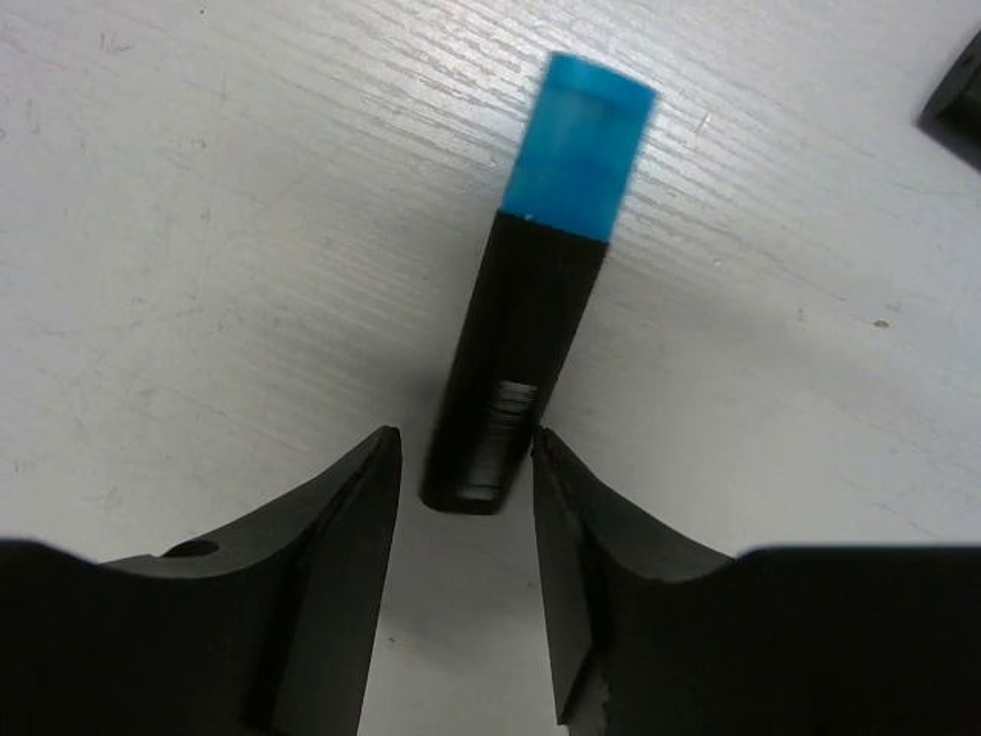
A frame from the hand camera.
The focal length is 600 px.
The span of the translucent blue tube located at (567, 184) from edge to edge is 0.02 m.
The camera sees the translucent blue tube located at (567, 184) at a depth of 0.12 m.
